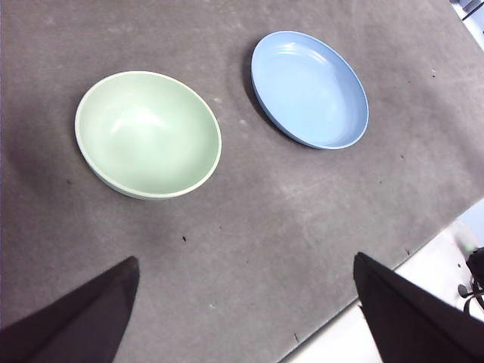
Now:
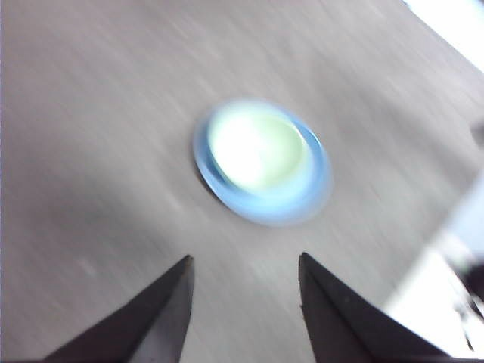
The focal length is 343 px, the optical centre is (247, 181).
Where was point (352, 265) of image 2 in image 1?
[372, 215]
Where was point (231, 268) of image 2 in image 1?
[261, 179]
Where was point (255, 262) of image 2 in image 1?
[284, 182]
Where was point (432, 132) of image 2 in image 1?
[462, 127]
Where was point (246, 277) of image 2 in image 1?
[274, 192]
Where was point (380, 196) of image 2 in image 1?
[408, 164]
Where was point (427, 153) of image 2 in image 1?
[455, 143]
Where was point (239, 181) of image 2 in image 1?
[283, 104]
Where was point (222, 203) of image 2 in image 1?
[263, 120]
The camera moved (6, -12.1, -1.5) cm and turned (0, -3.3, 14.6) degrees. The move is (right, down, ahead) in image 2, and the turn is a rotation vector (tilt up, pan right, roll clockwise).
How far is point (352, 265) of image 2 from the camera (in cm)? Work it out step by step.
Same point in image 1: (372, 215)
Lens distortion: small
With the camera's turn undone = (372, 215) rotated by (0, 3.3, -14.6) degrees = (399, 180)
Parallax in y = 180 - 265 = -85 px
Pixels from centre = 180 - 181 = -1 px
Depth = (focal length · move down - pixels from centre · move ahead) / parallax = (343 · (-12.1) - (-1) · (-1.5)) / (-85) = (-4150.3 - 1.5) / (-85) = -4151.8 / (-85) = 48.8 cm
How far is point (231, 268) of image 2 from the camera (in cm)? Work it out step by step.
Same point in image 1: (261, 179)
Lens distortion: small
With the camera's turn undone = (261, 179) rotated by (0, 3.3, -14.6) degrees = (280, 173)
Parallax in y = 173 - 268 = -95 px
Pixels from centre = 173 - 181 = -8 px
Depth = (focal length · move down - pixels from centre · move ahead) / parallax = (343 · (-12.1) - (-8) · (-1.5)) / (-95) = (-4150.3 - 12) / (-95) = -4162.3 / (-95) = 43.8 cm
